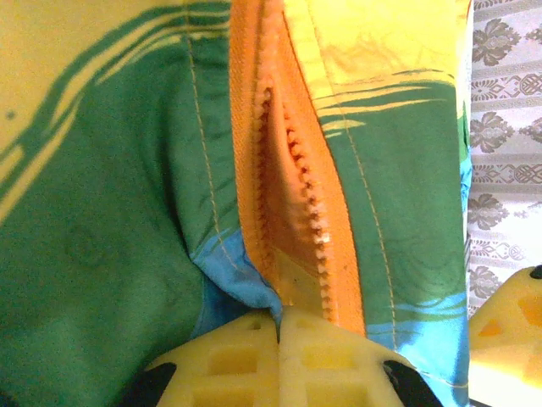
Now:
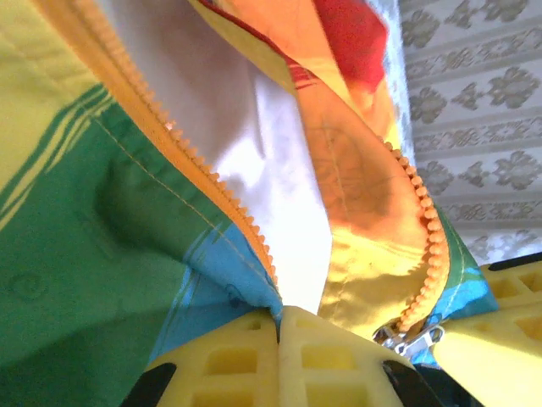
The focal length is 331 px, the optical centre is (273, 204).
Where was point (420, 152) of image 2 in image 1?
[476, 100]
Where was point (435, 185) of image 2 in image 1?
[489, 140]
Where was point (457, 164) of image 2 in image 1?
[520, 117]
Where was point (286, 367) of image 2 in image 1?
on the gripper
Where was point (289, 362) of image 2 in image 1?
on the gripper
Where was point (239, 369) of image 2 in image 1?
on the gripper
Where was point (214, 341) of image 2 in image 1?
on the gripper
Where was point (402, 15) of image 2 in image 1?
out of view
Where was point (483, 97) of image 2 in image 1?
out of view
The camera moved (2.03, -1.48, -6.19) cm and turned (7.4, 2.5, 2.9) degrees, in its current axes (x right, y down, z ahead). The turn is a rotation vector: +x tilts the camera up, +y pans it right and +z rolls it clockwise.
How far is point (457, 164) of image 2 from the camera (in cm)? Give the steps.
Match in image 1: (520, 117)
Lens distortion: small
Corrected for the turn = (520, 117) rotated by (-7.4, -2.5, -2.9) degrees = (489, 152)
Parallax in x = 489 − 457 = 32 px
Pixels from centre = 489 − 273 = 216 px
Depth = (focal length × move right − pixels from centre × move ahead) ÷ parallax = (331 × 2.03 − 216 × (-6.19)) ÷ 32 = (671.93 − (-1337.04)) ÷ 32 = 2008.97 ÷ 32 = 62.8 cm
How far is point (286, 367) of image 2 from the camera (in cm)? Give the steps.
Match in image 1: it moves with the camera, so can't triangulate
Estimated depth ≈ 6.2 cm
